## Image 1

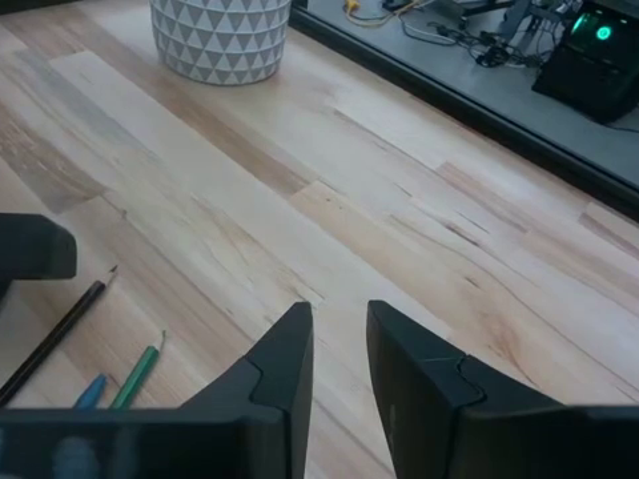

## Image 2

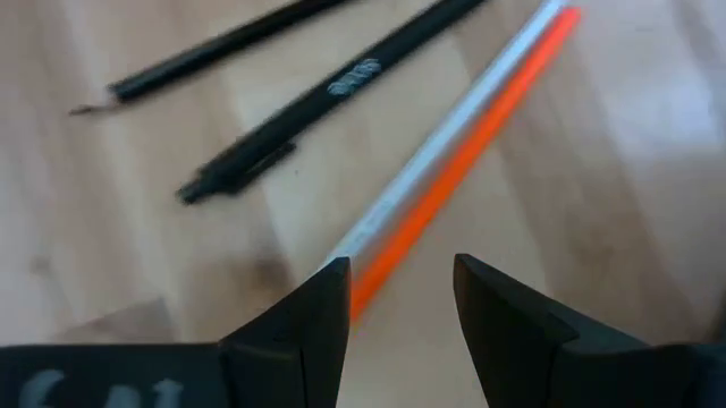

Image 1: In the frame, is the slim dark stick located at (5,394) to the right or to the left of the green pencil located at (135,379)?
left

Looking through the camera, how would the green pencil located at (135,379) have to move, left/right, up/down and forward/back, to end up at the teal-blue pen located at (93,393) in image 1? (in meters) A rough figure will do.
0.02 to the left, 0.00 down, 0.01 back

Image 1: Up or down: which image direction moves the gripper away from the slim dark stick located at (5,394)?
up

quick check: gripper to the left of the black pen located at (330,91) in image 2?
no

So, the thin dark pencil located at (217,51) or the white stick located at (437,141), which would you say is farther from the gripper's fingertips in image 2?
thin dark pencil

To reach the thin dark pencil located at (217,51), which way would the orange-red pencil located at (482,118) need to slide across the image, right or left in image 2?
left

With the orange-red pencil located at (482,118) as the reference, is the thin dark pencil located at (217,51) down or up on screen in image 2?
up

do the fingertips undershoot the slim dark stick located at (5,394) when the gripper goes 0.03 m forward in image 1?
yes

